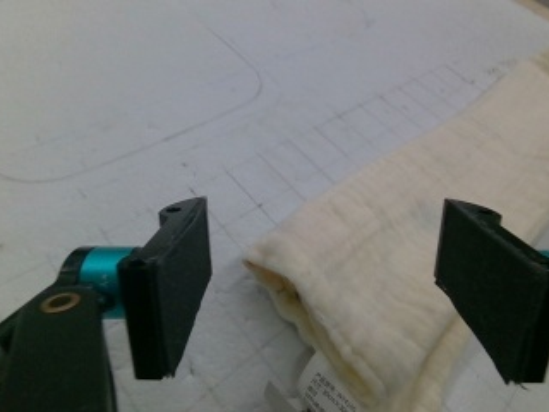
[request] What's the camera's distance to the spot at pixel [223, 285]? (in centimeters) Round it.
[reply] Approximately 14 centimeters
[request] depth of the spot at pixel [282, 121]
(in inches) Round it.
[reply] Approximately 8 inches
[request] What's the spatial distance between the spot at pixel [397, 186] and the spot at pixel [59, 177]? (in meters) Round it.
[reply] Approximately 0.15 meters
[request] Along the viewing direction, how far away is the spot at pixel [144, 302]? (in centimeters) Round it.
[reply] Approximately 7 centimeters
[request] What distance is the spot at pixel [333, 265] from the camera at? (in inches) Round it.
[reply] Approximately 5 inches
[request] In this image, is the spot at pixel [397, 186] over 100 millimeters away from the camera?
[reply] Yes
